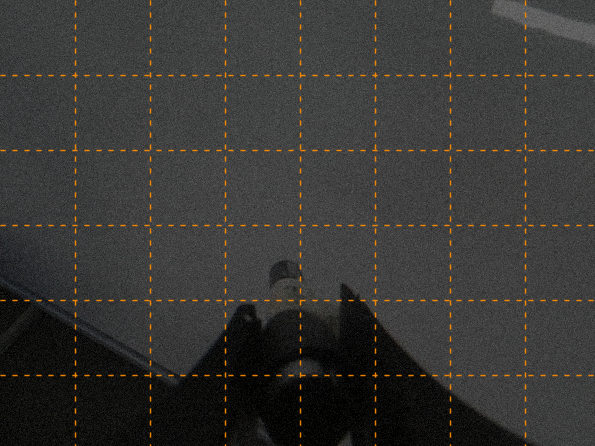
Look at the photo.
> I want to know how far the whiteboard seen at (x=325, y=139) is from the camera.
about 0.339 m
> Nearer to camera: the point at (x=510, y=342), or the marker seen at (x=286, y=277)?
the marker seen at (x=286, y=277)
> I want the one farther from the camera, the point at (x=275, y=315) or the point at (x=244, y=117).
the point at (x=244, y=117)
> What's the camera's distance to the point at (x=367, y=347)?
about 0.093 m
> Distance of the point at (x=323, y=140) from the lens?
about 0.340 m
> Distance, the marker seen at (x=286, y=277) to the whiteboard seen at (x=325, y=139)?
about 0.186 m
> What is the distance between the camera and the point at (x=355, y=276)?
about 0.364 m
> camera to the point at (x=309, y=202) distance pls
about 0.361 m
